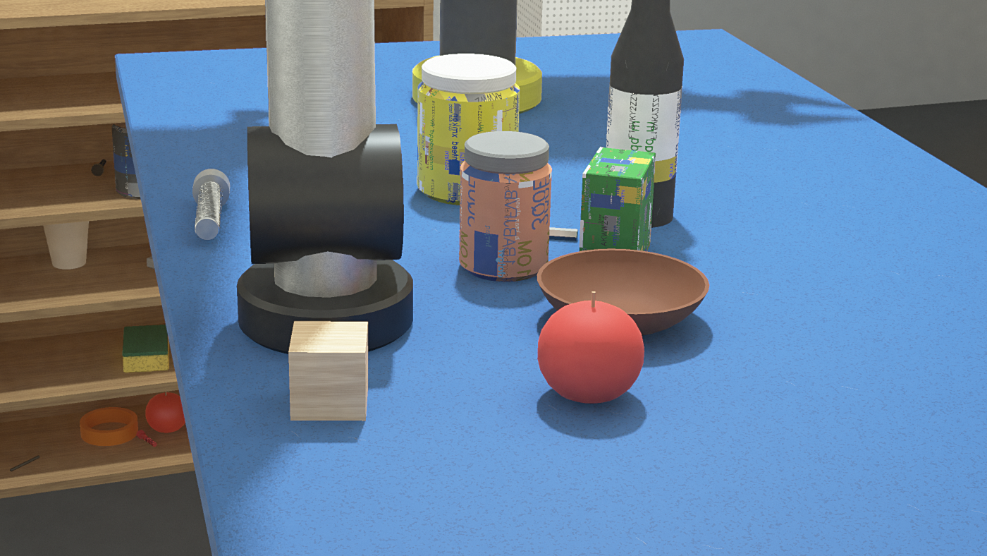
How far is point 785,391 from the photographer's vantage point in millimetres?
1069

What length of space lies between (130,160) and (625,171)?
51.81 inches

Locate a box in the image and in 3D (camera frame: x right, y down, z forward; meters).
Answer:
(617, 200), at (0.095, -0.059, 1.233)

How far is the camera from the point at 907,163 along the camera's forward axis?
1.53 meters

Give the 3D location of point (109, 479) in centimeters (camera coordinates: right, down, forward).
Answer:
(-60.1, 31.5, 252.7)

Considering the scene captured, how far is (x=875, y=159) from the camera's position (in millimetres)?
1541

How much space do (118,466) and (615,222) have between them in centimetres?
151.5

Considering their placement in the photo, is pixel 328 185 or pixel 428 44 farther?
pixel 428 44

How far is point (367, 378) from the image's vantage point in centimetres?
104.9

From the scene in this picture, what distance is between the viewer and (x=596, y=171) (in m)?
1.23

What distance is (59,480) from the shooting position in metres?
2.50

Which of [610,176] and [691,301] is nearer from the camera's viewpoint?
[691,301]

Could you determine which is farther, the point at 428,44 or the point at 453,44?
the point at 428,44

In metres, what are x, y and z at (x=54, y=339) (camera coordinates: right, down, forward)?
(-0.717, 0.100, 2.639)

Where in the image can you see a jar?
[460,114]

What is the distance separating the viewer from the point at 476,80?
134.8cm

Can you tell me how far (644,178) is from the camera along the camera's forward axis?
1237 millimetres

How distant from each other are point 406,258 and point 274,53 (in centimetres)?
25.2

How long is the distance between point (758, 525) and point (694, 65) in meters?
1.02
